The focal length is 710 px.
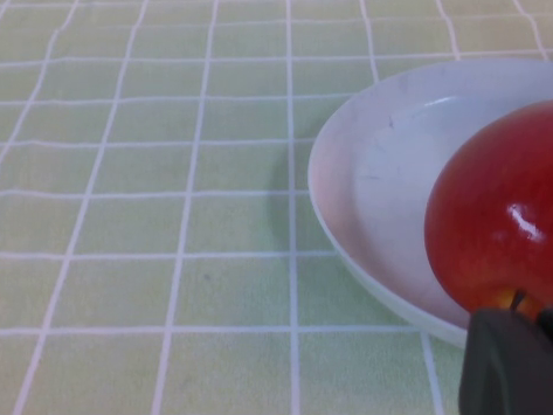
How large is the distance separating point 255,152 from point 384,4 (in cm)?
17.4

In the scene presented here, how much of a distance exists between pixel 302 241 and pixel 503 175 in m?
0.104

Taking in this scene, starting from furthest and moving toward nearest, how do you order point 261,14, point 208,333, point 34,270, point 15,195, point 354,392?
point 261,14 → point 15,195 → point 34,270 → point 208,333 → point 354,392

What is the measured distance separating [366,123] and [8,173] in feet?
0.587

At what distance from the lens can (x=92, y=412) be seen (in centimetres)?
24.8

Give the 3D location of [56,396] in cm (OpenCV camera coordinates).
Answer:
(-7.9, 6.8, 25.3)

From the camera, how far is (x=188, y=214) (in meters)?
0.323

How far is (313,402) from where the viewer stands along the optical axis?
24.9cm

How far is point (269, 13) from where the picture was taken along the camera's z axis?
0.467 metres

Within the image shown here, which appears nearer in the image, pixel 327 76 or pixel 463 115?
pixel 463 115

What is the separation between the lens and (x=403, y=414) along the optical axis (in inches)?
9.63

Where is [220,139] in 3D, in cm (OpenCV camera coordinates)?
(-2.9, -3.5, 36.5)

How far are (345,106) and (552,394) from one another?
27.2 cm

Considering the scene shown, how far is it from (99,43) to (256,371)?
0.875ft

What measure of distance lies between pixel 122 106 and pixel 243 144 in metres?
0.078

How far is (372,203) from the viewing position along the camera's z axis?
320 millimetres

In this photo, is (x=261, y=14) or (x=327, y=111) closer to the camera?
(x=327, y=111)

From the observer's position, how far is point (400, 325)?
273 mm

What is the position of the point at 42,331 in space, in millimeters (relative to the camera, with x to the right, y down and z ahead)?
(-91, 49, 275)

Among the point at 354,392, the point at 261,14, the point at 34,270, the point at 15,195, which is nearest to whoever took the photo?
the point at 354,392

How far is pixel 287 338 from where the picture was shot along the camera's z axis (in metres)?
0.269

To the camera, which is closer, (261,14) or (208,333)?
(208,333)

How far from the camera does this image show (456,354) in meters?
0.261
